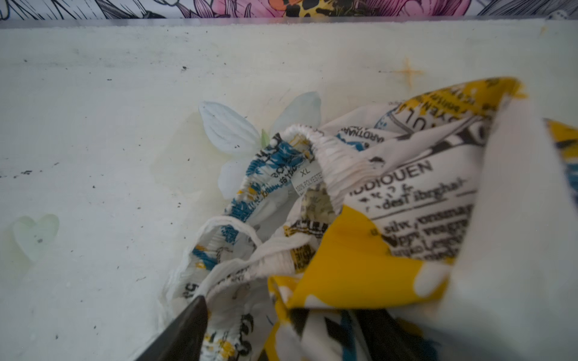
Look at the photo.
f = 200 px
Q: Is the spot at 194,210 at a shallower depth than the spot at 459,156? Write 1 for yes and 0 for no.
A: 0
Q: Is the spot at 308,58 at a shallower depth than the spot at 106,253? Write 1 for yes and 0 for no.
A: 0
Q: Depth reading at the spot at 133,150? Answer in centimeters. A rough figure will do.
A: 17
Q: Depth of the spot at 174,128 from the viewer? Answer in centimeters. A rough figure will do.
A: 17
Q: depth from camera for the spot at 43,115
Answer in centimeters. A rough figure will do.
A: 17
